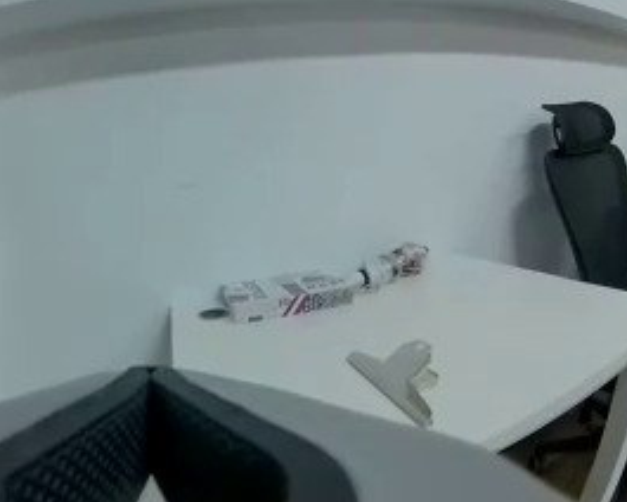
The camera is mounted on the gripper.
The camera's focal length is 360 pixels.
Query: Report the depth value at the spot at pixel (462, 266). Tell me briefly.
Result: The camera is separated from the spot at pixel (462, 266) by 1.00m.
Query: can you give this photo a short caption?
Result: robot's view of a white desk
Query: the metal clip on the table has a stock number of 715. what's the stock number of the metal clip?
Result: 715
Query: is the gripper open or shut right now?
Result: looks closed
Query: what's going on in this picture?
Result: a white table against a pale wall holds a metal clip and a long printed box with a wrapped-looking item at its end, with a black office chair off to the right.
